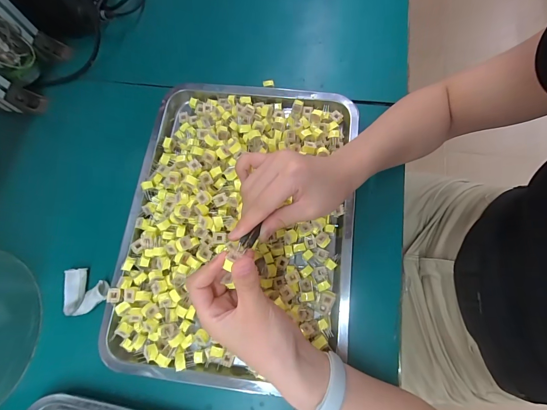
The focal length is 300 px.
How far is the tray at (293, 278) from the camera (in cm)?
38.2
